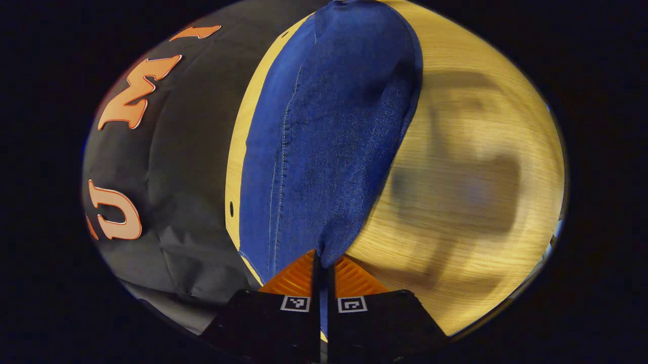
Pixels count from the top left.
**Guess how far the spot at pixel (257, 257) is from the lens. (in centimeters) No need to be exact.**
30

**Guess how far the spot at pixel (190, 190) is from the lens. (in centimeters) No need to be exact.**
52

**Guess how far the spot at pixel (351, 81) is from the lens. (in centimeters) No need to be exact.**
13

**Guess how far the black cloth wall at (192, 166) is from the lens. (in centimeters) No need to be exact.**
52

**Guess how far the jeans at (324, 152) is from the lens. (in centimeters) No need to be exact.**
16

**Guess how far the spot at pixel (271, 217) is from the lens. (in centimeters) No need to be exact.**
24

